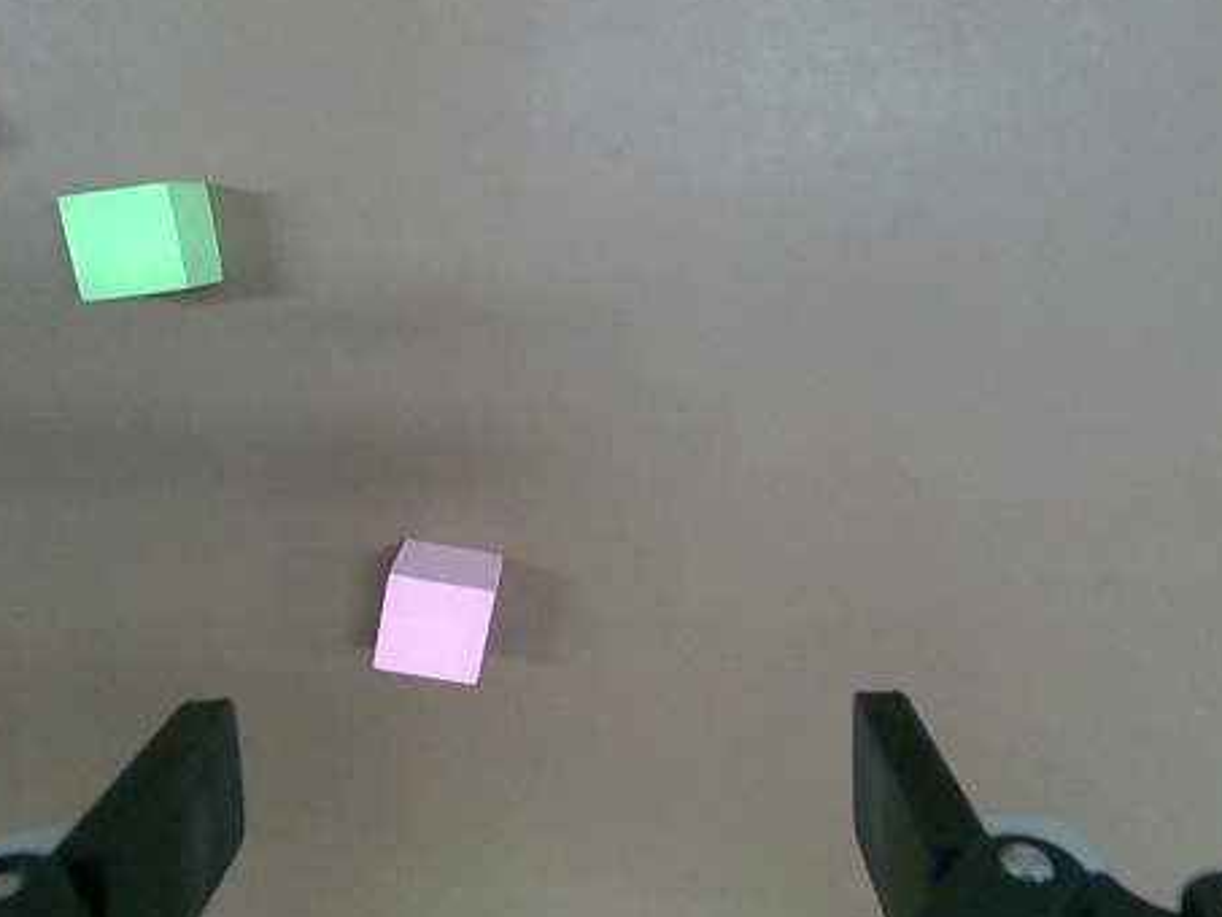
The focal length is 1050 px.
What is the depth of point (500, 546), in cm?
66.1
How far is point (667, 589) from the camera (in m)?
0.666
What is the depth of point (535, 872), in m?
0.700
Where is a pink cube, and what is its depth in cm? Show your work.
Location: (441, 589)
Edges: (426, 675), (449, 545)
Apparent span = sqrt((449 - 426)**2 + (675 - 545)**2) = 132 px
True span ~ 7.8 cm
Distance from the camera = focal length * true span / apparent span = 1050 * 7.8 / 132 = 62.0 cm
